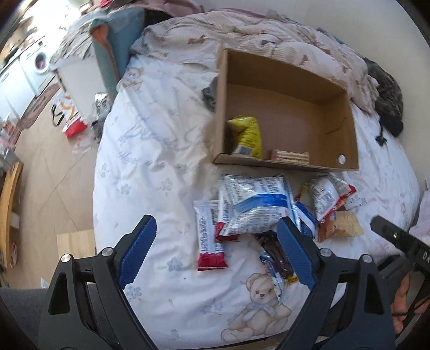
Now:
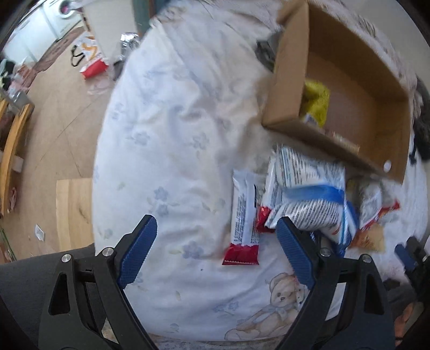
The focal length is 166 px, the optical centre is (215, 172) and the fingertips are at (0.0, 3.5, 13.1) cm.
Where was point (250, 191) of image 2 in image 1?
[207, 213]
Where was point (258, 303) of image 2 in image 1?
[240, 302]
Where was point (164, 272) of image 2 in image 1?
[156, 285]
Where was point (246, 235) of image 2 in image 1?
[210, 245]
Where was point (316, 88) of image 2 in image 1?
[244, 121]
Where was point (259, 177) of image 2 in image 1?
[214, 202]
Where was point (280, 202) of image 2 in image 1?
[233, 216]
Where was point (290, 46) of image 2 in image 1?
[219, 94]
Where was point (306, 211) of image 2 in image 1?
[248, 218]
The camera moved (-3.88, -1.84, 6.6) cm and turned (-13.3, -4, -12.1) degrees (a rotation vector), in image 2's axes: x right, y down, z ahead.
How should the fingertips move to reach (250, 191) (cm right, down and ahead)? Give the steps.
Same point in image 1: (207, 213)
Lens distortion: small
With the camera's turn undone = (207, 213) rotated by (13.3, 4, 12.1) degrees = (214, 173)
Disparity in x = 214 - 250 = -36 px
Pixels from centre = 214 - 215 = -1 px
Depth = (focal length · move right - pixels from centre · move ahead) / disparity = (166 · (-3.88) - (-1) · 6.6) / (-36) = (-644.08 - (-6.6)) / (-36) = -637.48 / (-36) = 17.7 cm
Right of the camera = (x - centre x) · depth / focal length = (250 - 215) · 17.7 / 166 = 3.7 cm
Down from the camera = (y - centre y) · depth / focal length = (191 - 172) · 17.7 / 166 = 2.0 cm
Offset = (right, down, depth) - fingertips = (3.7, 2.0, 17.7) - (0.0, 3.5, 13.1) = (3.7, -1.5, 4.6) cm
Is that point where the fingertips would close? no
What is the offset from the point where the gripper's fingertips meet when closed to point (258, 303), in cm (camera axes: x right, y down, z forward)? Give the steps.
Same point in image 1: (240, 302)
Lens distortion: large, but it mostly cancels out here
With the camera's turn undone = (240, 302) rotated by (13.3, 4, 12.1) degrees = (227, 252)
Disparity in y = 252 - 303 = -51 px
Pixels from centre = 252 - 172 = 80 px
Depth = (focal length · move down - pixels from centre · move ahead) / disparity = (166 · (-1.84) - 80 · 6.6) / (-51) = (-305.44 - 528) / (-51) = -833.44 / (-51) = 16.3 cm
Right of the camera ≈ 5.6 cm
Down from the camera ≈ 17.3 cm
Offset = (right, down, depth) - fingertips = (5.6, 17.3, 16.3) - (0.0, 3.5, 13.1) = (5.6, 13.8, 3.2) cm
Is that point where the fingertips would close? no
